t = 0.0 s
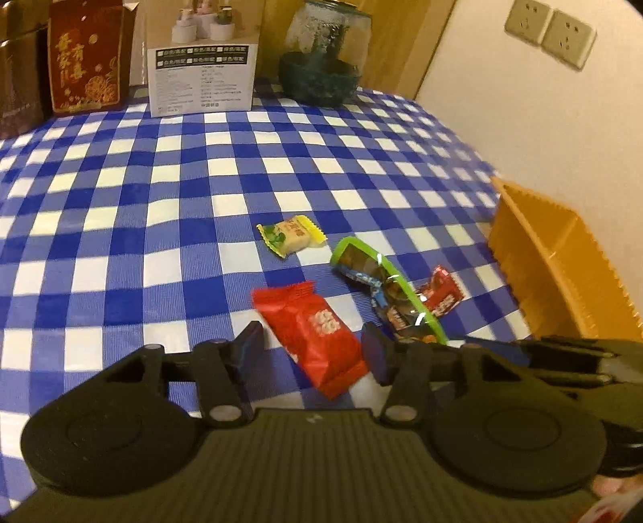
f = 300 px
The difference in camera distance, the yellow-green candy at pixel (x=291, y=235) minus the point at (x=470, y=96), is -10 in.
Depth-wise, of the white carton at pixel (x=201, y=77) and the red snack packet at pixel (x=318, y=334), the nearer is the red snack packet.
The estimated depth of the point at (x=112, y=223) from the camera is 8 in.
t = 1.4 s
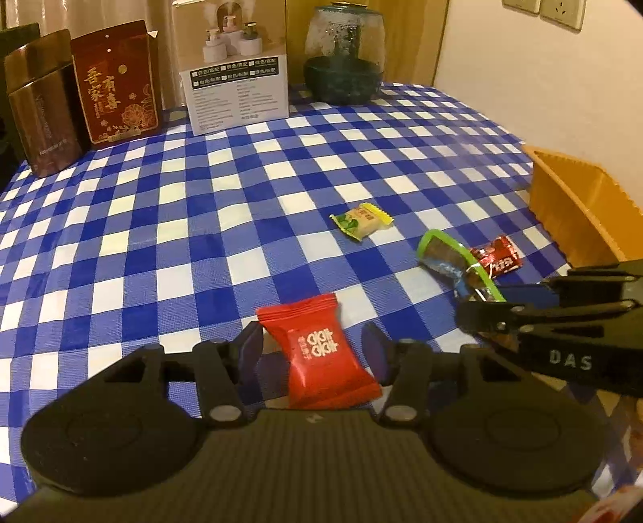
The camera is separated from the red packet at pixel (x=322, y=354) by 6 in.
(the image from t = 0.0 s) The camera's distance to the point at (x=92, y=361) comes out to 5 in.
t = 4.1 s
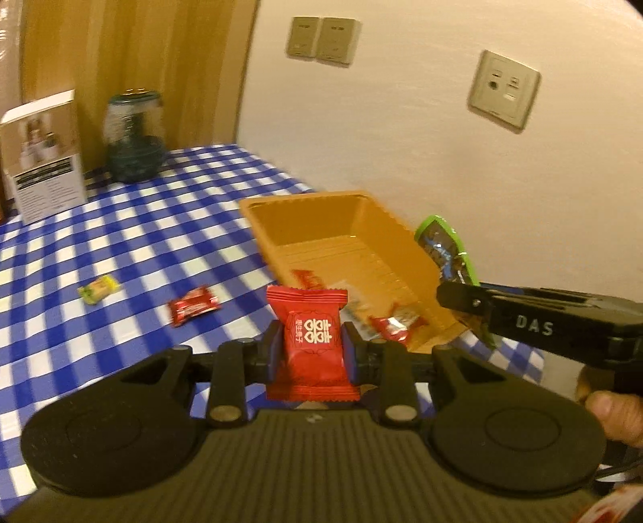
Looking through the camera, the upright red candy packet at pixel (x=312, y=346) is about 6 in away.
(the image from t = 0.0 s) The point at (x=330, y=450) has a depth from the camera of 2 in.
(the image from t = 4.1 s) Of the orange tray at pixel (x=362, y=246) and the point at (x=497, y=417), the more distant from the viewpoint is the orange tray at pixel (x=362, y=246).
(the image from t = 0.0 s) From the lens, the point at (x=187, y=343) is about 6 in away.
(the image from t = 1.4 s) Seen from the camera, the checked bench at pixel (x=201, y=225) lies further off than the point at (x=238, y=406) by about 7 in.
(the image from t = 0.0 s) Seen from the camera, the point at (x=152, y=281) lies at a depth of 7 in.
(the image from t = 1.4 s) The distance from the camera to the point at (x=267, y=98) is 14 in.
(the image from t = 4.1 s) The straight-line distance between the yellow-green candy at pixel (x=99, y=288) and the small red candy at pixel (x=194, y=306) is 5 in.
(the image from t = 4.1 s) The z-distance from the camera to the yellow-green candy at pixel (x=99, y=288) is 11 in.
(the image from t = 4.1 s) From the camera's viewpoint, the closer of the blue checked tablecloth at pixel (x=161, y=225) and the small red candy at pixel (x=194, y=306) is the small red candy.
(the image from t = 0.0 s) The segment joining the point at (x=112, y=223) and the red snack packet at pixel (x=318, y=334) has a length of 7 in.
